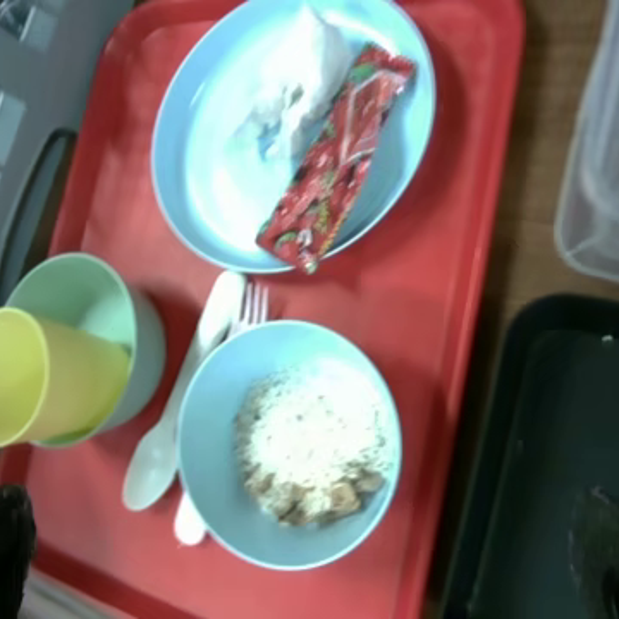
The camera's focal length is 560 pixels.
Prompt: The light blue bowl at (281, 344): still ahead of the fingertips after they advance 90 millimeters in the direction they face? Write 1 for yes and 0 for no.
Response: 1

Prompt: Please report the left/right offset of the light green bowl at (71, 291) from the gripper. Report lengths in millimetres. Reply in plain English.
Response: Approximately 156 millimeters to the left.

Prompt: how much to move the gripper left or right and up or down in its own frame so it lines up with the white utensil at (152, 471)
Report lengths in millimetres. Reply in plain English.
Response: It's 92 millimeters to the left and 162 millimeters down in the gripper's frame.

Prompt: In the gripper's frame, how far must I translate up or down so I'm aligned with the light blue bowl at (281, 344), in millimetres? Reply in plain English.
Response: You'd move 69 millimeters down.

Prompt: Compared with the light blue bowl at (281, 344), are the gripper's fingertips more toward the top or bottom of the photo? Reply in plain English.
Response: The gripper's fingertips are closer to the bottom edge than the light blue bowl at (281, 344).

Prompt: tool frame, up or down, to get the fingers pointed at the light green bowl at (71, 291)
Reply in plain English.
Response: Go down.

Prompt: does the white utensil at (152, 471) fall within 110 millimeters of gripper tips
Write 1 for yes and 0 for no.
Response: 0

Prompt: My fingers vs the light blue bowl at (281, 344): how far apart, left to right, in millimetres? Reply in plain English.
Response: 12 millimeters to the left.

